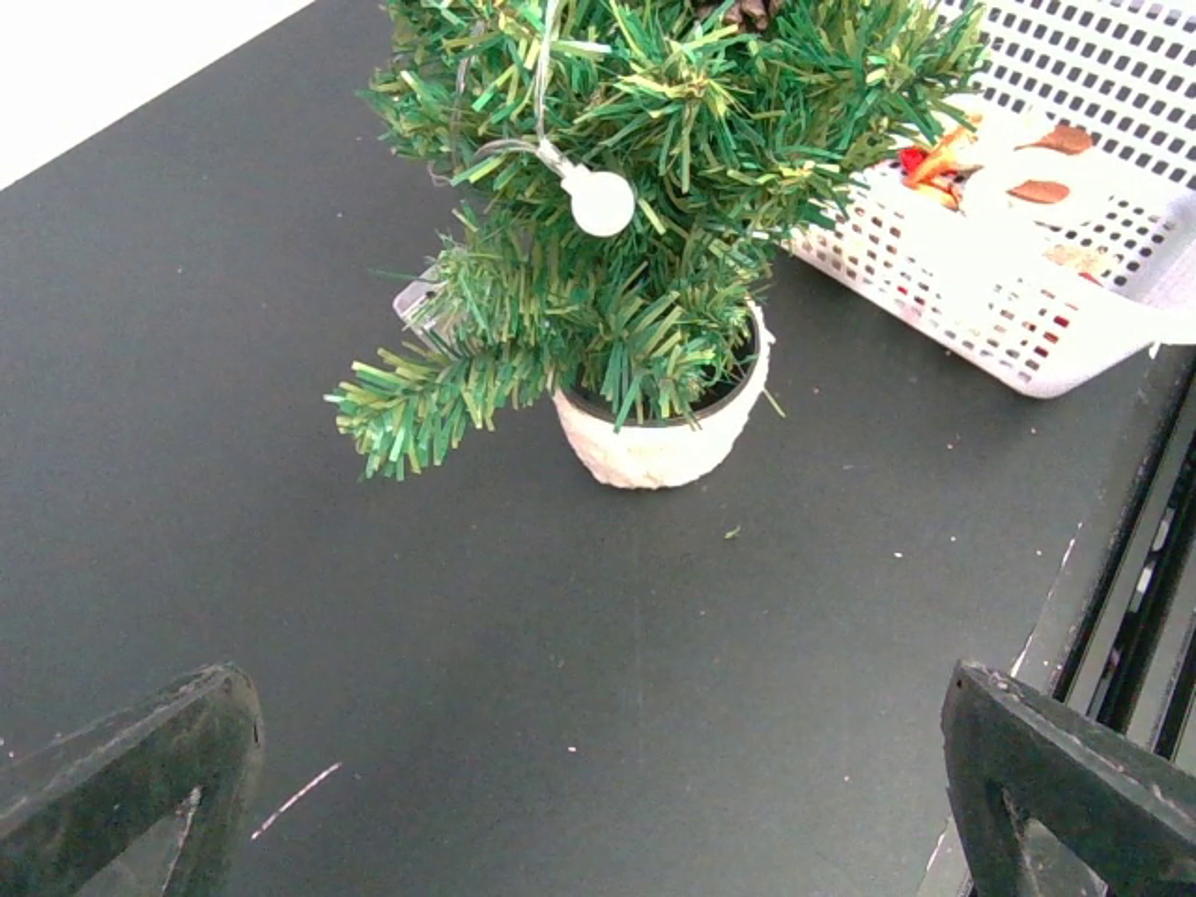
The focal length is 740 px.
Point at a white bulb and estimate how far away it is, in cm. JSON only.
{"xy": [604, 197], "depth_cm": 18.0}
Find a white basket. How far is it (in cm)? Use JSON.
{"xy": [1107, 66], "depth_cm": 43.9}
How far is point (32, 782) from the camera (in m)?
0.06
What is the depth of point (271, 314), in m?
0.44
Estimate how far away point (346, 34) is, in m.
0.61
